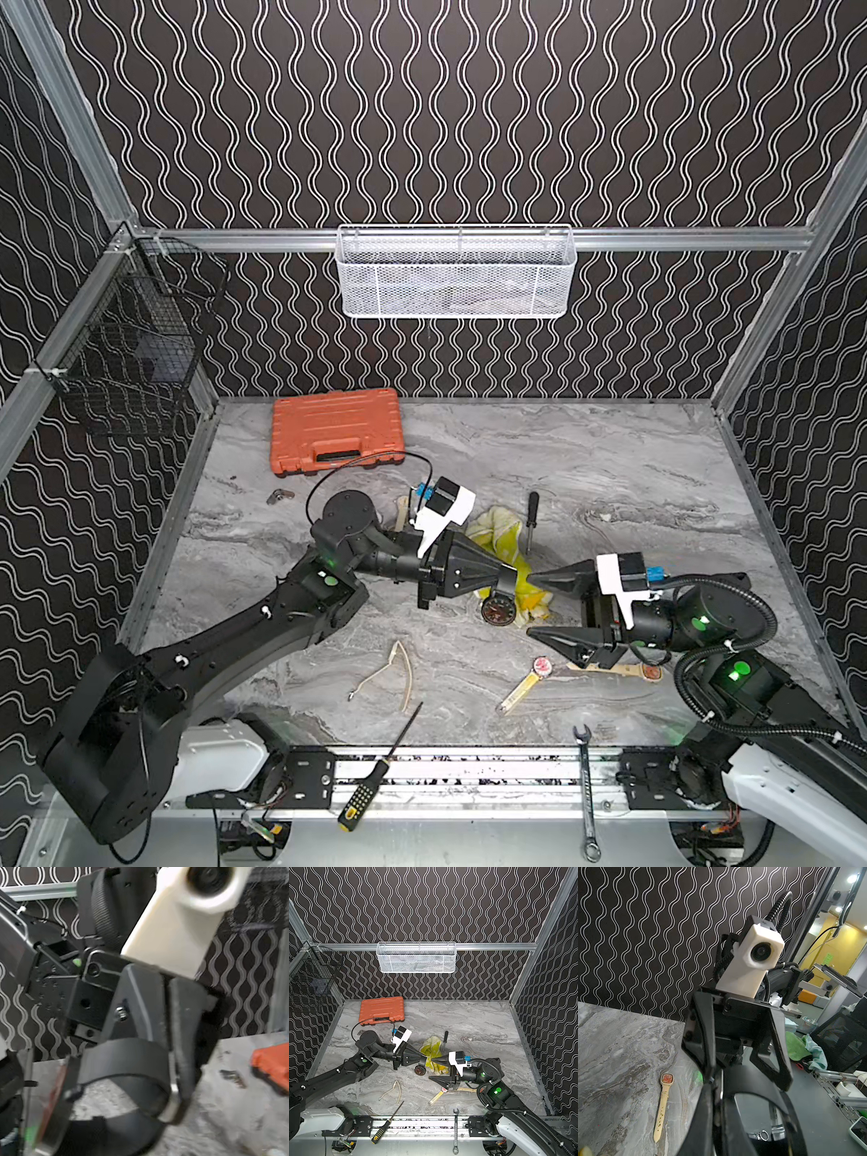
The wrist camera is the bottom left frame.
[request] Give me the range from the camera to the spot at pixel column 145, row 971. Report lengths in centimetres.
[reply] I'd estimate 17.1 cm.
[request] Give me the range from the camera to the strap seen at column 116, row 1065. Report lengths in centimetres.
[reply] 10.6 cm.
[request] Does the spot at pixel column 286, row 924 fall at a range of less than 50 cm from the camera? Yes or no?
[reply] no
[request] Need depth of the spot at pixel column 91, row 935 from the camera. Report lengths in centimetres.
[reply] Approximately 26.3 cm.
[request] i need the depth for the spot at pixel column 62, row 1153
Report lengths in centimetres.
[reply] It's about 12.2 cm away.
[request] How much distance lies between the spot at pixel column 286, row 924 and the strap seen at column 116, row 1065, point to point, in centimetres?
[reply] 84.8 cm or so.
